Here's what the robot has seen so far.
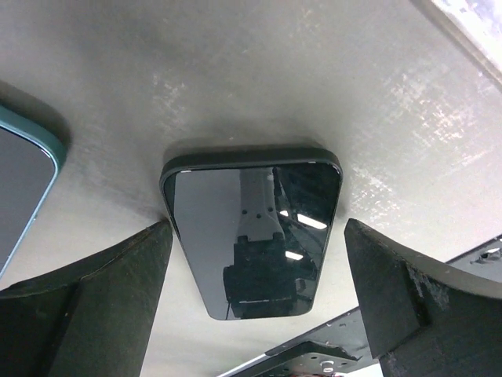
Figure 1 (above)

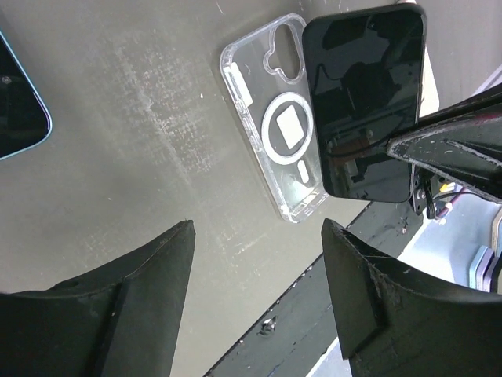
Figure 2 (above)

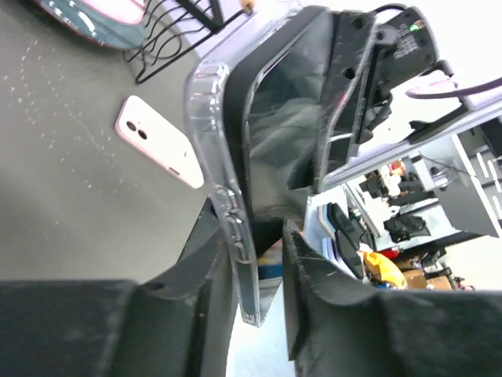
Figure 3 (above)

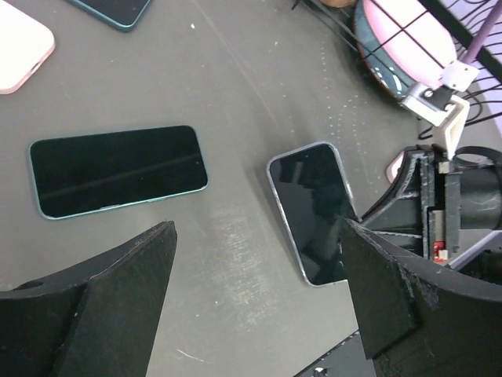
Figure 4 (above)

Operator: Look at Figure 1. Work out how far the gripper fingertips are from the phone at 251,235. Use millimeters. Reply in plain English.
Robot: Something like 6 mm.
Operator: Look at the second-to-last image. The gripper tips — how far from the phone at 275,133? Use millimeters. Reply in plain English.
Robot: 55 mm away.
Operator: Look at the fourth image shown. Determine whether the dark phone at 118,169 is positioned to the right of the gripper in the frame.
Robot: No
